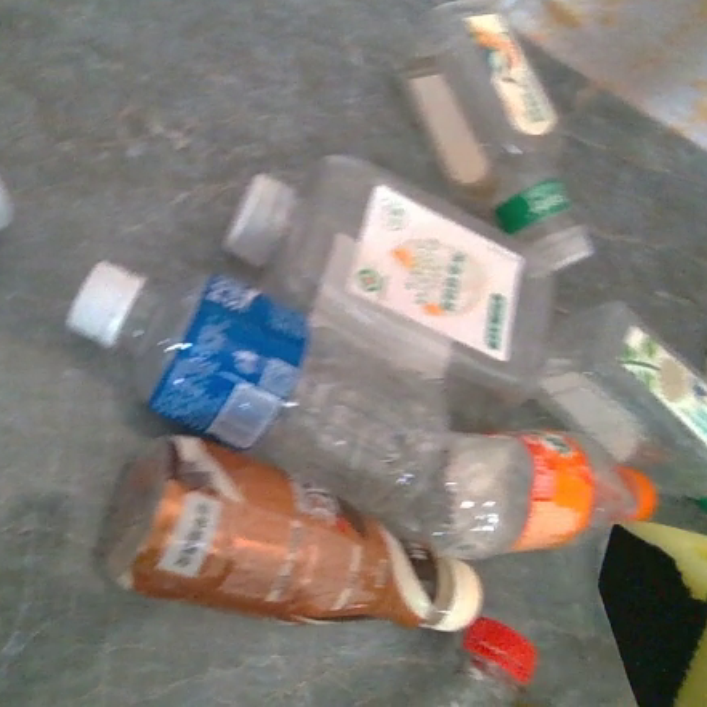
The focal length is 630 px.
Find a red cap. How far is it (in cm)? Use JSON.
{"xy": [491, 642], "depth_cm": 26.9}
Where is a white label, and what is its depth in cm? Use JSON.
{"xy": [424, 266], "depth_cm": 29.9}
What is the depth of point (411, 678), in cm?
29.2
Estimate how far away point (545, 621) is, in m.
0.326
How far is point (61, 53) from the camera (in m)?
0.320
